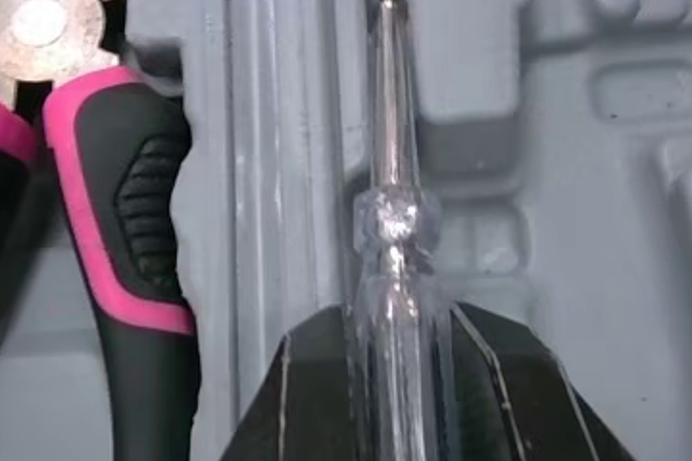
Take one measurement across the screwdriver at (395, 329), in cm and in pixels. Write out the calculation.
True span ≈ 1.2 cm
Endpoints: (356, 332), (448, 326)
Apparent span = sqrt((448 - 356)^2 + (332 - 326)^2) = 92 px
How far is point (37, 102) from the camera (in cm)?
12.2
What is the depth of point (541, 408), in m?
0.071
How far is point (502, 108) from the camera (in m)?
0.112
